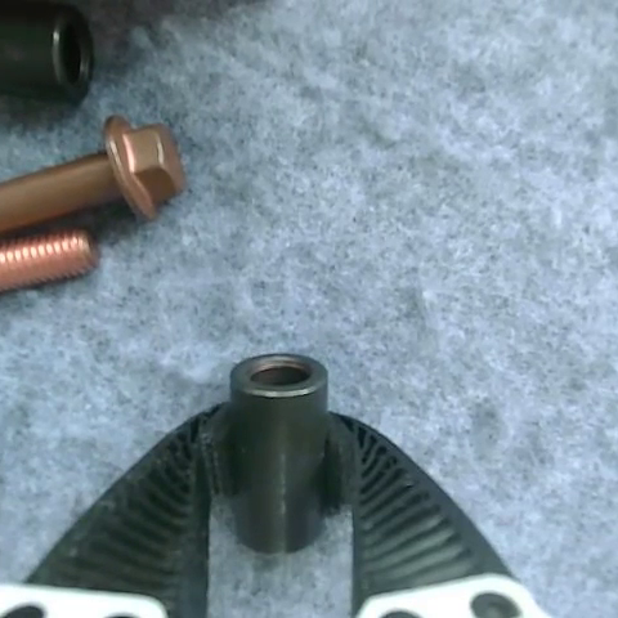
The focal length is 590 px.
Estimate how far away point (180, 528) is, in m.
0.09
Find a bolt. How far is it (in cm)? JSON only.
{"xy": [52, 193], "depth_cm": 11.7}
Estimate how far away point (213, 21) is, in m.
0.13
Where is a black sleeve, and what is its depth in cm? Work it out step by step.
Pixel: (276, 451)
Endpoints: (266, 554), (275, 355)
Size in the image = sqrt((275 - 266)^2 + (554 - 355)^2) = 199 px
Real size ≈ 3.7 cm
Distance = focal length * real size / size in the image = 590 * 3.7 / 199 = 11.0 cm
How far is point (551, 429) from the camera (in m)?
0.13
